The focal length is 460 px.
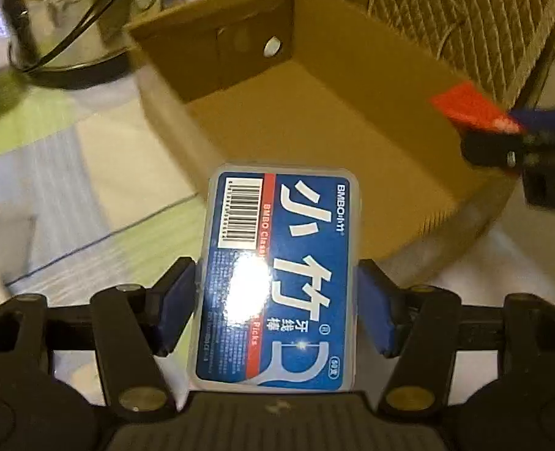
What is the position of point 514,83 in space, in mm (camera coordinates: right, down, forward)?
(421, -237, 698)

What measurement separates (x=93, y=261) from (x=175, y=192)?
0.353 ft

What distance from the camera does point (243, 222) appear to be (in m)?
0.151

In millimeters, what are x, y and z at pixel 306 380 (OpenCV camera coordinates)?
(9, 48, 133)

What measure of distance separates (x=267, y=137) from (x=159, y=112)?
0.128 meters

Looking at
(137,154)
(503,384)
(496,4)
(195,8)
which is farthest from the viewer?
(496,4)

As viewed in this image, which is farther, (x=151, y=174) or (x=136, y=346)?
(x=151, y=174)

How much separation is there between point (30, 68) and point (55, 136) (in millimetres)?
108

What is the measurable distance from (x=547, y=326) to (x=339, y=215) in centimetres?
8.1

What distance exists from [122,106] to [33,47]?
14.5 centimetres

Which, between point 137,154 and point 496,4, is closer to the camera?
point 137,154

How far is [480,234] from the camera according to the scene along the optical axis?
39.3cm

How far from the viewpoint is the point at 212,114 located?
0.505 metres

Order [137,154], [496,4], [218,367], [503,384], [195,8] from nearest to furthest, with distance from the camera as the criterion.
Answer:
[503,384]
[218,367]
[195,8]
[137,154]
[496,4]

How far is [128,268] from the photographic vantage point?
39.5cm

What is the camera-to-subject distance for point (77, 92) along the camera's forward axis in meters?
0.528

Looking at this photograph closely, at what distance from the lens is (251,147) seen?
479mm

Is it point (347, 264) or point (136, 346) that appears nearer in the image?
point (136, 346)

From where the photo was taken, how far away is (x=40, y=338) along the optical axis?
7.9cm

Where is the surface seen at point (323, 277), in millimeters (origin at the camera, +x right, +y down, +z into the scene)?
(14, 17, 143)

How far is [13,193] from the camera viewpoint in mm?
436

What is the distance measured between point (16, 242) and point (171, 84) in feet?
0.786

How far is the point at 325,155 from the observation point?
0.475 meters
